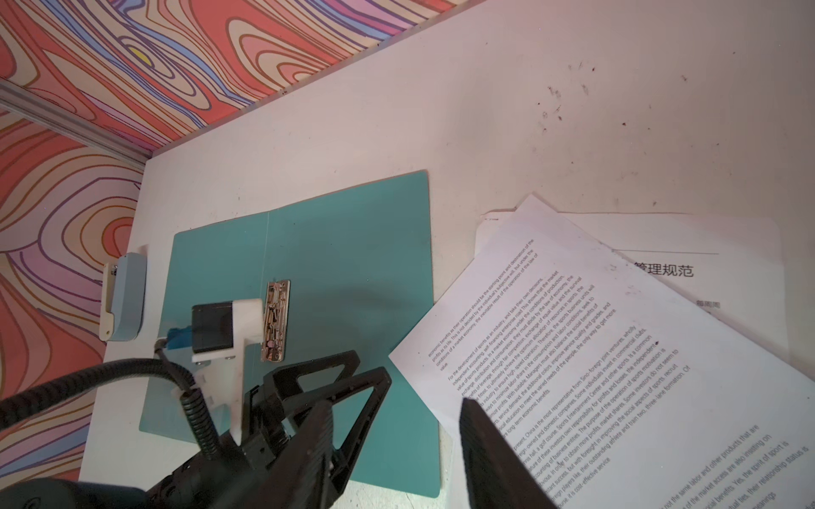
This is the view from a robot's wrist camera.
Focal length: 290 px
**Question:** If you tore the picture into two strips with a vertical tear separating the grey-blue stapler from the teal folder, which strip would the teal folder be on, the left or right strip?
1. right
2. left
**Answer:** 1. right

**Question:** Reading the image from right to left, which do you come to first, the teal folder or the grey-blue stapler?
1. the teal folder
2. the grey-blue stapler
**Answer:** 1. the teal folder

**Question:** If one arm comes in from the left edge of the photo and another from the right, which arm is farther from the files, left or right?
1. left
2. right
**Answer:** 1. left

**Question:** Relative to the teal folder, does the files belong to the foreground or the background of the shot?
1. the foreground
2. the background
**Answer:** 1. the foreground

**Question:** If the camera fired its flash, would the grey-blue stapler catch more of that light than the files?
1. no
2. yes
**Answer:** 1. no

